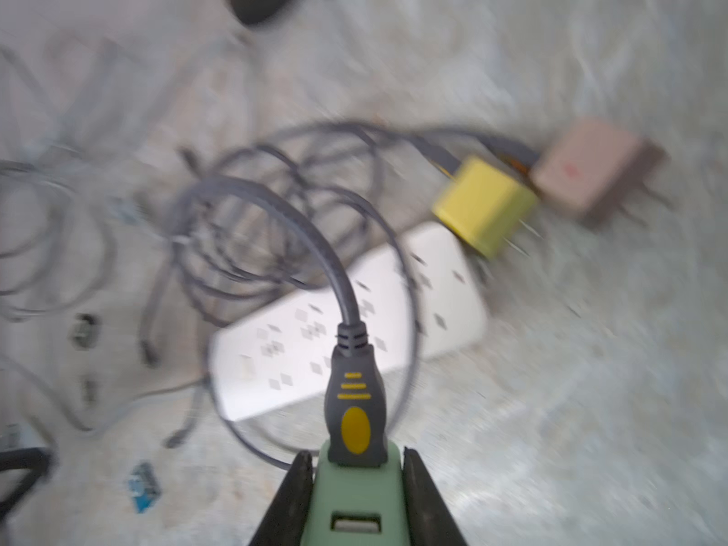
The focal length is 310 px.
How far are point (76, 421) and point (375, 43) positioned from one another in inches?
22.82

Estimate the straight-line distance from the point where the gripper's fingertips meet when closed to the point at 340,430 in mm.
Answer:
26

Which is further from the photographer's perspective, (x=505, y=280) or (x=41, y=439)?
(x=41, y=439)

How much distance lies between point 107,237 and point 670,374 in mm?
580

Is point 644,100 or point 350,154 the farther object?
point 350,154

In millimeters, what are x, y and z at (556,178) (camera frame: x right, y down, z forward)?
(106, -48, 177)

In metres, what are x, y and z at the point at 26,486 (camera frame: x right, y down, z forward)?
(-0.230, 0.135, 0.190)

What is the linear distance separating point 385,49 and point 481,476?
0.31 meters

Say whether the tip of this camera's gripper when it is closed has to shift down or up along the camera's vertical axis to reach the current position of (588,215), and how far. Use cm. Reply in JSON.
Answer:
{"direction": "up", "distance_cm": 8.4}

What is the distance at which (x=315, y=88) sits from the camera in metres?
0.28

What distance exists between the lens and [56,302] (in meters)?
0.46

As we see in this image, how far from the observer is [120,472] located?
0.36m

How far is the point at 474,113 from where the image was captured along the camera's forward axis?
224 mm

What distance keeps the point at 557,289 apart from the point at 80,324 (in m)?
0.57

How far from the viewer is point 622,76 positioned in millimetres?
191

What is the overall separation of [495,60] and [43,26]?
2.028ft

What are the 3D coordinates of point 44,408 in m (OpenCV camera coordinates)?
(-0.503, 0.199, 0.449)

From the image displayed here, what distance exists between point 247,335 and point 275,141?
174 mm

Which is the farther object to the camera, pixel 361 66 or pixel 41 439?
pixel 41 439

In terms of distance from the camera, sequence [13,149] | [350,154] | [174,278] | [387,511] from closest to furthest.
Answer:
[387,511], [350,154], [174,278], [13,149]

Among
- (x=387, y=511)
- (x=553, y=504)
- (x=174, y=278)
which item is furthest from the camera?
(x=174, y=278)

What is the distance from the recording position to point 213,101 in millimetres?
341

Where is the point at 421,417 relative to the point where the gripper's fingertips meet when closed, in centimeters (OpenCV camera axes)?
(4.4, 4.2, 12.6)

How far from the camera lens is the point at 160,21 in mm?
398

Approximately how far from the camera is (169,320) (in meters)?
0.34

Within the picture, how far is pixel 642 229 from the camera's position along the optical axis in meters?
0.18

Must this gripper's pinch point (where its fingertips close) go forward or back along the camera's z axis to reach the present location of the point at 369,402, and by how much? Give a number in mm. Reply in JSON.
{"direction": "back", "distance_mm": 17}
